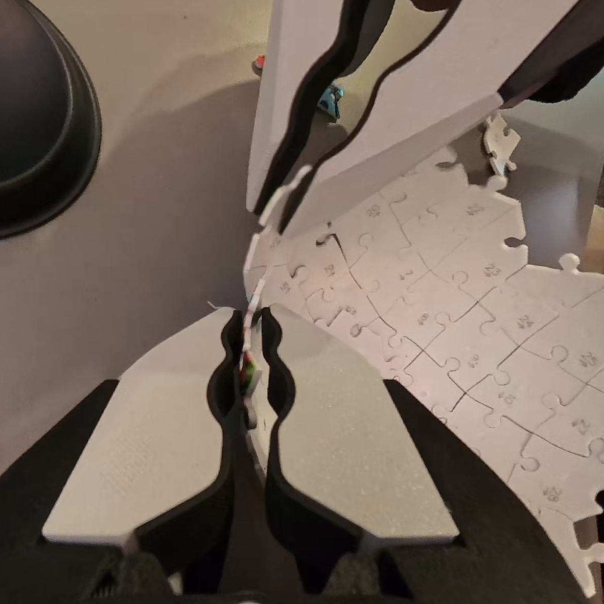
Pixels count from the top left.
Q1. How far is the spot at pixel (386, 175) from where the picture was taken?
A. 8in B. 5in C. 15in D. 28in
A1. B. 5in

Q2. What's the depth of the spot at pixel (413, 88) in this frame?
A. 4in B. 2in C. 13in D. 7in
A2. A. 4in

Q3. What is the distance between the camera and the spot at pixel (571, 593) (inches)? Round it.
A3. 2in.

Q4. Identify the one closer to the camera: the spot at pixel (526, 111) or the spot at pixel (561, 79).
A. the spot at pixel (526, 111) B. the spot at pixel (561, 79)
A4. B. the spot at pixel (561, 79)

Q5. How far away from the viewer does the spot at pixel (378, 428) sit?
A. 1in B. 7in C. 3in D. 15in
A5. C. 3in

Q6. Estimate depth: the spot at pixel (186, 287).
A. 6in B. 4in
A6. A. 6in

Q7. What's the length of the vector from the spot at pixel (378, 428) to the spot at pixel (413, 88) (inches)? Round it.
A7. 3in.

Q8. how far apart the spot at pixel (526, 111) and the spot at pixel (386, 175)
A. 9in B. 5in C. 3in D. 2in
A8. A. 9in

